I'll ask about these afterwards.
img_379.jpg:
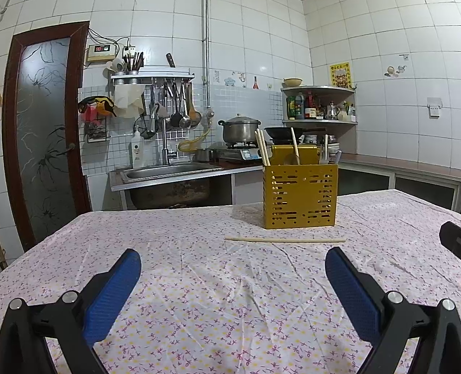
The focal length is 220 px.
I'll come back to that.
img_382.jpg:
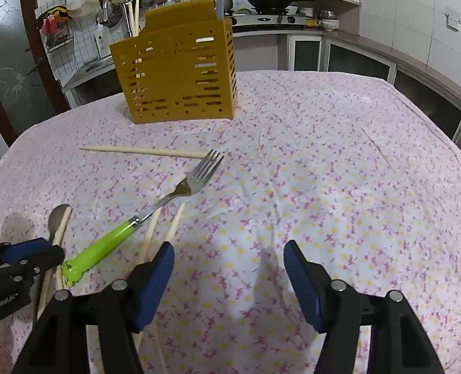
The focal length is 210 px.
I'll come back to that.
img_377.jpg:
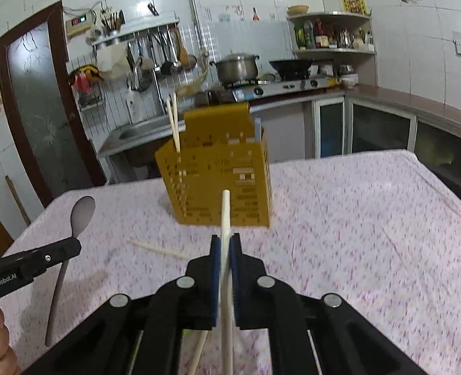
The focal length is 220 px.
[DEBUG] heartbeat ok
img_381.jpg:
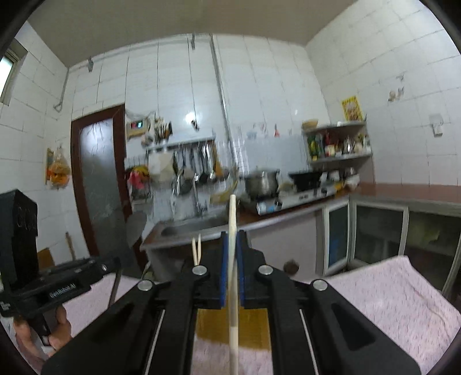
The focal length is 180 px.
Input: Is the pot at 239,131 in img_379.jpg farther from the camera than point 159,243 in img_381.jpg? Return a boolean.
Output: true
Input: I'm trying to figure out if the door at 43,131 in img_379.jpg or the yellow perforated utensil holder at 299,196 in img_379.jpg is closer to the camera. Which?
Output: the yellow perforated utensil holder
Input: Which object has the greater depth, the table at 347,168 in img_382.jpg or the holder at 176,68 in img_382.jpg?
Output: the holder
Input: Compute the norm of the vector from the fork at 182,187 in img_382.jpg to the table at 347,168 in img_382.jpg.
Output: 6.3 in
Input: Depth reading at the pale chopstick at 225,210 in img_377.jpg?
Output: 5.4 in
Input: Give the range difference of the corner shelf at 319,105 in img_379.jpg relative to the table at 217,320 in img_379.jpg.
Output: 69.7 in
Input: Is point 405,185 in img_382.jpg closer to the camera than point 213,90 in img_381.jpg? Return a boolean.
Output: true
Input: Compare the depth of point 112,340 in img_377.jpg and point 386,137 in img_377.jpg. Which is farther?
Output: point 386,137 in img_377.jpg
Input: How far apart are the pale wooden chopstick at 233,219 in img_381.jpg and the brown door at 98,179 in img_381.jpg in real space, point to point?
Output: 66.2 in
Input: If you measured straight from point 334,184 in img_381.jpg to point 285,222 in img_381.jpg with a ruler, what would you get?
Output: 23.4 in
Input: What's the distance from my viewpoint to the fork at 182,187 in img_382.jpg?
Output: 7.4 in
